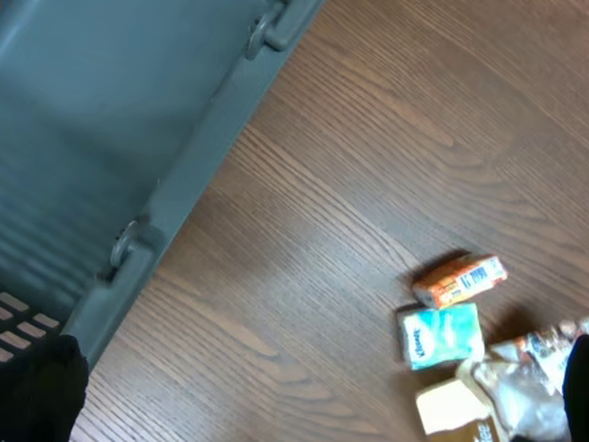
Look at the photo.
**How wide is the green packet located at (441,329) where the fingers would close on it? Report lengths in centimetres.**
My estimate is 4.8 centimetres.

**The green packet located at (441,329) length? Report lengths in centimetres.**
Around 7.6 centimetres, longest side.

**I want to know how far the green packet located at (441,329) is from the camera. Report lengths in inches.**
It's roughly 16.8 inches from the lens.

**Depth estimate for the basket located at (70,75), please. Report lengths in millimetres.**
Roughly 407 millimetres from the viewpoint.

